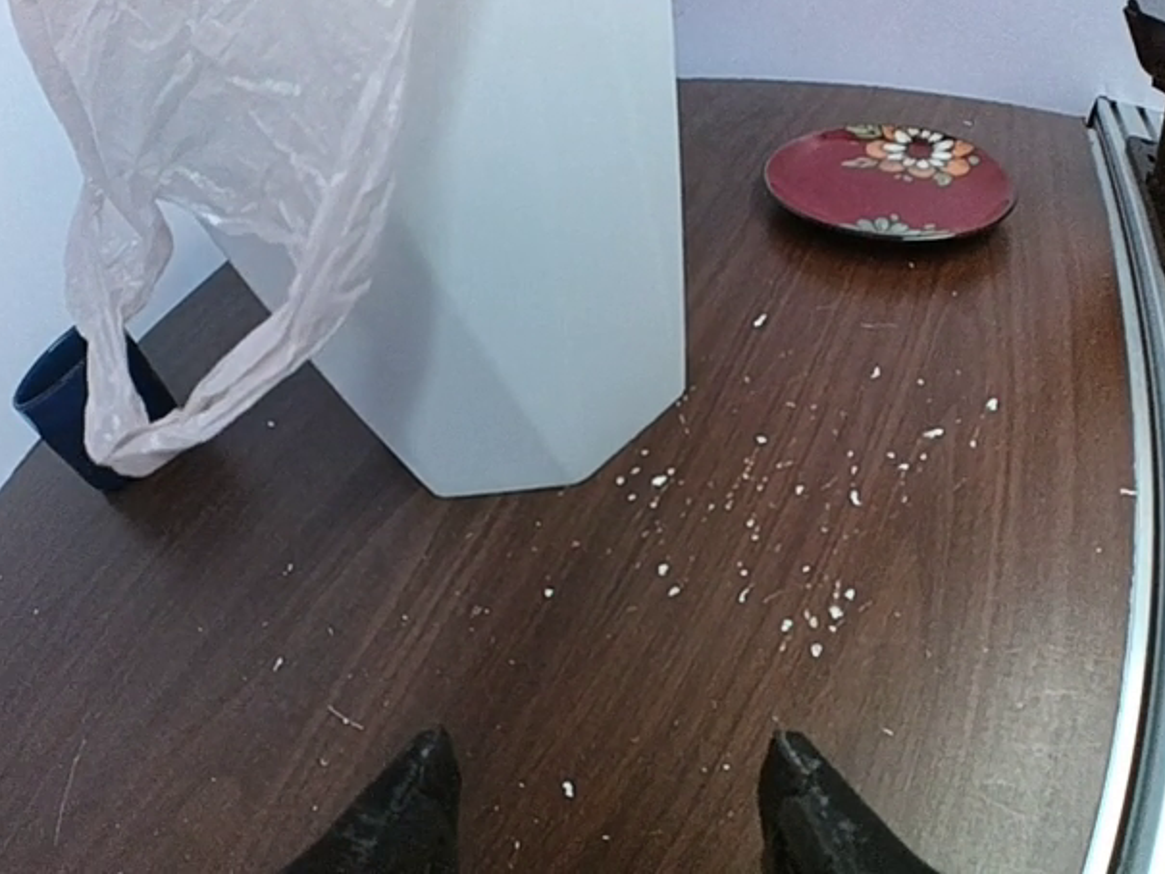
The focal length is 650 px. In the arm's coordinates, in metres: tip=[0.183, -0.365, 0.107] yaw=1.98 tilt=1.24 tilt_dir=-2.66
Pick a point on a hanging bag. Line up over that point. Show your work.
Hanging bag: at (222, 106)
Spot straight below the gripper: (677, 852)
Offset right in the picture ≈ -0.077 m
Offset up in the picture ≈ 0.115 m
Picture right, in the arm's axes = (cos(yaw), sin(yaw)) = (cos(1.98), sin(1.98)) = (-0.398, 0.917)
Picture up, in the arm's axes = (-sin(yaw), cos(yaw)) = (-0.917, -0.398)
Move = offset right · picture right + offset up · picture up = -0.077 · (-0.398, 0.917) + 0.115 · (-0.917, -0.398) = (-0.075, -0.116) m
New position = tip + move = (0.183, -0.365) + (-0.075, -0.116) = (0.108, -0.481) m
Distance to move = √((-0.075)² + (-0.116)²) = 0.138 m
Lined up before moving (within 0.02 m)? 0.138 ≥ 0.02, so no
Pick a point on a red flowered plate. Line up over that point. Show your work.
Red flowered plate: at (892, 179)
Spot straight below the gripper: (677, 852)
Offset right in the picture ≈ 0.168 m
Offset up in the picture ≈ 0.339 m
Picture right, in the arm's axes = (cos(yaw), sin(yaw)) = (cos(1.98), sin(1.98)) = (-0.398, 0.917)
Picture up, in the arm's axes = (-sin(yaw), cos(yaw)) = (-0.917, -0.398)
Move = offset right · picture right + offset up · picture up = 0.168 · (-0.398, 0.917) + 0.339 · (-0.917, -0.398) = (-0.378, 0.019) m
New position = tip + move = (0.183, -0.365) + (-0.378, 0.019) = (-0.195, -0.346) m
Distance to move = √((-0.378)² + 0.019²) = 0.378 m
Lined up before moving (within 0.02 m)? 0.378 ≥ 0.02, so no
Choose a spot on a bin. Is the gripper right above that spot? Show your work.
Bin: at (530, 239)
Spot straight below the gripper: (677, 852)
Offset right in the picture ≈ -0.019 m
Offset up in the picture ≈ 0.145 m
Picture right, in the arm's axes = (cos(yaw), sin(yaw)) = (cos(1.98), sin(1.98)) = (-0.398, 0.917)
Picture up, in the arm's axes = (-sin(yaw), cos(yaw)) = (-0.917, -0.398)
Move = offset right · picture right + offset up · picture up = -0.019 · (-0.398, 0.917) + 0.145 · (-0.917, -0.398) = (-0.125, -0.075) m
New position = tip + move = (0.183, -0.365) + (-0.125, -0.075) = (0.058, -0.440) m
Distance to move = √((-0.125)² + (-0.075)²) = 0.146 m
Lined up (within 0.02 m)? 0.146 ≥ 0.02, so no
